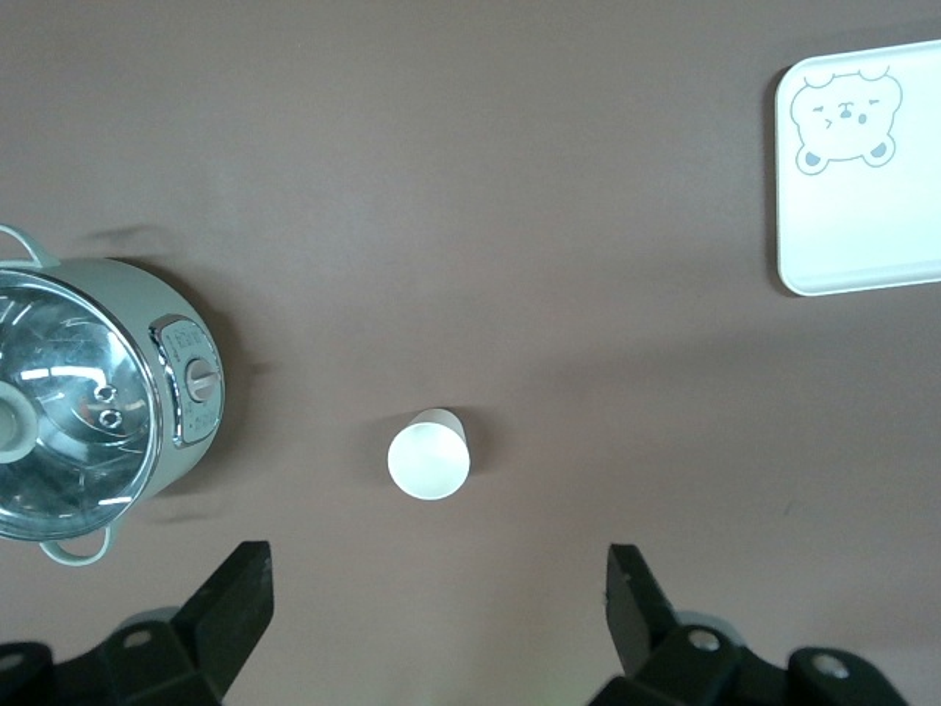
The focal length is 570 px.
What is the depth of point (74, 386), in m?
0.530
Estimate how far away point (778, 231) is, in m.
0.560
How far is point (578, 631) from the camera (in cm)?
65.9
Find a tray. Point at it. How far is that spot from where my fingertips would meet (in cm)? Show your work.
Where the fingertips would meet: pixel (439, 575), depth ~ 16.4 cm
Tray: pixel (857, 116), depth ~ 53.8 cm
Ahead = object depth - fingertip depth = 53.8 - 16.4 = 37.4 cm
Right of the fingertips ~ 37.5 cm
Down from the fingertips ~ -29.3 cm
Straight-line distance = sqrt(ahead**2 + right**2 + down**2) = sqrt(37.4**2 + 37.5**2 + (-29.3)**2) = 60.5 cm
